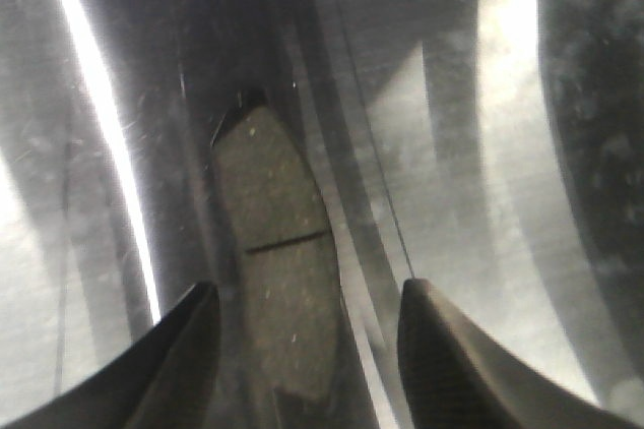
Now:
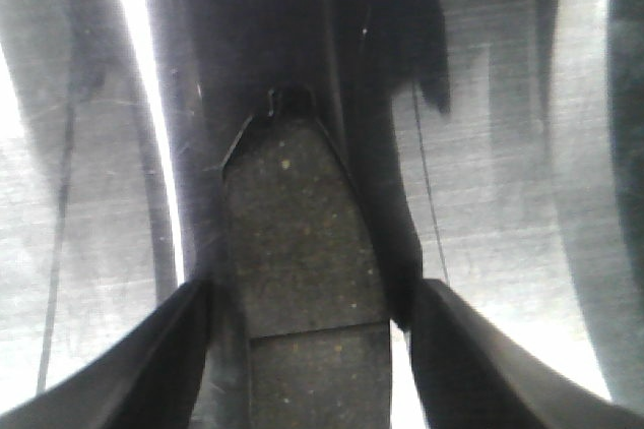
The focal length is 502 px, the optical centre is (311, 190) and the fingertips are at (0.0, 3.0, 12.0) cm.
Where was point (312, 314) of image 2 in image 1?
[279, 230]
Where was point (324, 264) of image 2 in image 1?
[284, 195]
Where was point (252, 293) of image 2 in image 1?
[238, 219]
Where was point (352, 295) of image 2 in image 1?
[304, 214]
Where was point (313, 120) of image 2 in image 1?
[267, 104]
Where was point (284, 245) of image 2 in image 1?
[257, 184]
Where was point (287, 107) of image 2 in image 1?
[250, 100]
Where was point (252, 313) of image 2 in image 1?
[239, 233]
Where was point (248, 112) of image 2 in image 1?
[225, 107]
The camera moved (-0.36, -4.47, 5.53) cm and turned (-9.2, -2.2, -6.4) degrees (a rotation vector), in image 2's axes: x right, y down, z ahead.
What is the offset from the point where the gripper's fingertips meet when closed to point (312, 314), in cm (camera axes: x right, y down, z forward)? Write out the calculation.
In image 1: (279, 230)
Lens distortion: small
Without the rotation = (279, 230) rotated by (9.2, 2.2, 6.4) degrees = (299, 147)
Parallax in y = 147 - 314 = -167 px
Pixels from centre = 147 - 190 = -43 px
Depth = (focal length × move down - pixels from centre × move ahead) / parallax = (502 × (-4.47) - (-43) × 5.53) / (-167) = (-2243.94 - (-237.79)) / (-167) = -2006.15 / (-167) = 12.0 cm
Right of the camera = (x - centre x) × depth / focal length = (312 - 311) × 12.0 / 502 = 0.0 cm
Down from the camera = (y - centre y) × depth / focal length = (314 - 190) × 12.0 / 502 = 3.0 cm
Offset = (right, down, depth) - fingertips = (0.0, 3.0, 12.0) - (0.0, 3.0, 12.0) = (0.0, 0.0, 0.0) cm
Would closing now pinch that exact spot? yes
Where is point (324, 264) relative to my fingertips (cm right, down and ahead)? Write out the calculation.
In image 1: (284, 195)
Lens distortion: small
Without the rotation = (284, 195) rotated by (9.2, 2.2, 6.4) degrees = (307, 112)
Parallax in y = 112 - 264 = -152 px
Pixels from centre = 112 - 190 = -78 px
Depth = (focal length × move down - pixels from centre × move ahead) / parallax = (502 × (-4.47) - (-78) × 5.53) / (-152) = (-2243.94 - (-431.34)) / (-152) = -1812.6 / (-152) = 11.9 cm
Right of the camera = (x - centre x) × depth / focal length = (324 - 311) × 11.9 / 502 = 0.3 cm
Down from the camera = (y - centre y) × depth / focal length = (264 - 190) × 11.9 / 502 = 1.8 cm
Offset = (right, down, depth) - fingertips = (0.3, 1.8, 11.9) - (0.0, 3.0, 12.0) = (0.3, -1.2, -0.1) cm
Would closing now pinch that exact spot? maybe
